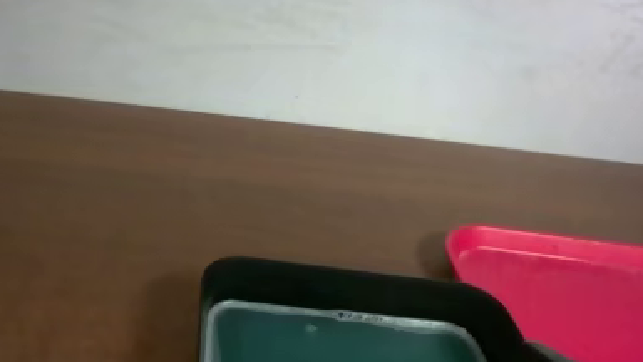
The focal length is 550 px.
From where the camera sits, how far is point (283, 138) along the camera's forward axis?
603mm

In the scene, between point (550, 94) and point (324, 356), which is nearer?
point (324, 356)

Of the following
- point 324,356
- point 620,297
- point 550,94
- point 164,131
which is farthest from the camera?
point 550,94

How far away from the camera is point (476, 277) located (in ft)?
1.464

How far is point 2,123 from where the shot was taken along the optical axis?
0.492 meters

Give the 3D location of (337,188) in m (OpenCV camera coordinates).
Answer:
(0.013, 0.007, 0.529)

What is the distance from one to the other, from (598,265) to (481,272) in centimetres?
12.2

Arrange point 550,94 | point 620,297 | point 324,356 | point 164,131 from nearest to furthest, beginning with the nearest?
point 324,356
point 620,297
point 164,131
point 550,94

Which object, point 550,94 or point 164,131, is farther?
point 550,94

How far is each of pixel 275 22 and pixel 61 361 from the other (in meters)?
0.412

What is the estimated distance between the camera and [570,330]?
1.363ft

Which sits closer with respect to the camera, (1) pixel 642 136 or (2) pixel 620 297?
(2) pixel 620 297

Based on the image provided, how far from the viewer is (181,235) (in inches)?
16.05

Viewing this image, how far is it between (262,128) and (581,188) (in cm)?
36.8

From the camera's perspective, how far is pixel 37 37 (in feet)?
1.756

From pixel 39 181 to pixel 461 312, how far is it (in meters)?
0.337

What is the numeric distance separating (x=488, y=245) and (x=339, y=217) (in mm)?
128

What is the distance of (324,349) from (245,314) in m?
0.053

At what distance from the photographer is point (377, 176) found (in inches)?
22.43

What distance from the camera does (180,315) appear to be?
13.15 inches

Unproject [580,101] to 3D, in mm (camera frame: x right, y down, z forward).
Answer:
(309, -96, 705)

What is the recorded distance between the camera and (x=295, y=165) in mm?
552

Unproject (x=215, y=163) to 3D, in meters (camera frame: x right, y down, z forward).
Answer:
(-0.104, -0.017, 0.518)
